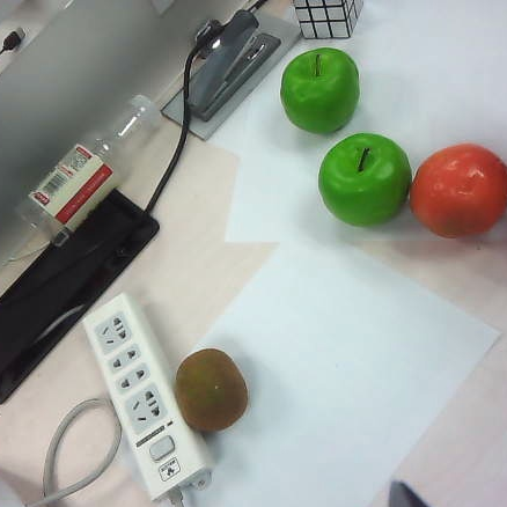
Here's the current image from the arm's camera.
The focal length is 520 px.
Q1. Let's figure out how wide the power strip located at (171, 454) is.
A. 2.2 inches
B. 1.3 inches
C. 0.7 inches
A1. A.

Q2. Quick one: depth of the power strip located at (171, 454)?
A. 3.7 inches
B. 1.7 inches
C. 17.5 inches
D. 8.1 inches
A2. C.

